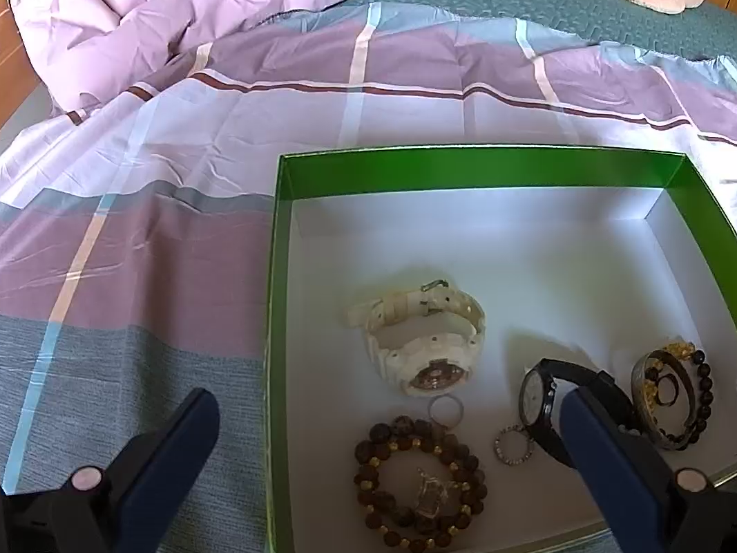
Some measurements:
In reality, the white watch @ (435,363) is sixty-two millimetres wide.
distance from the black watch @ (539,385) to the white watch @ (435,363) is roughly fifty-six millimetres
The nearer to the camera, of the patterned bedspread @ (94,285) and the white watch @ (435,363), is the white watch.
